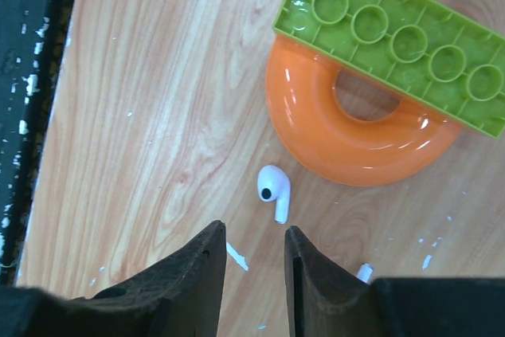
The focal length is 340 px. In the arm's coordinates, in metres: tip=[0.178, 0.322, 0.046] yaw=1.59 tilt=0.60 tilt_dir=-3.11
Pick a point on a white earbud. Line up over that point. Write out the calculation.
White earbud: at (274, 190)
Where the gripper would land: (257, 206)
Offset right in the image ~ 0.009 m
Offset up in the image ~ 0.011 m
Image right, in the arm's axes = (cos(yaw), sin(yaw)) = (cos(1.59), sin(1.59)) = (-0.019, 1.000)
Image up, in the arm's axes = (-sin(yaw), cos(yaw)) = (-1.000, -0.019)
Move = offset right * image right + offset up * image up = 0.009 * (-0.019, 1.000) + 0.011 * (-1.000, -0.019) = (-0.011, 0.009) m
Goal = tip + move = (0.178, 0.322) + (-0.011, 0.009) = (0.167, 0.331) m
Distance to move = sqrt((-0.011)**2 + 0.009**2) = 0.014 m
Lined up before moving (within 0.02 m)? 0.014 < 0.02, so yes
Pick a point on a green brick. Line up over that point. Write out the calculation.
Green brick: at (411, 60)
Where the gripper would land: (257, 206)
Offset right in the image ~ 0.060 m
Offset up in the image ~ 0.069 m
Image right, in the arm's axes = (cos(yaw), sin(yaw)) = (cos(1.59), sin(1.59)) = (-0.019, 1.000)
Image up, in the arm's axes = (-sin(yaw), cos(yaw)) = (-1.000, -0.019)
Move = offset right * image right + offset up * image up = 0.060 * (-0.019, 1.000) + 0.069 * (-1.000, -0.019) = (-0.070, 0.059) m
Goal = tip + move = (0.178, 0.322) + (-0.070, 0.059) = (0.108, 0.381) m
Distance to move = sqrt((-0.070)**2 + 0.059**2) = 0.092 m
Lined up before moving (within 0.02 m)? 0.092 >= 0.02, so no
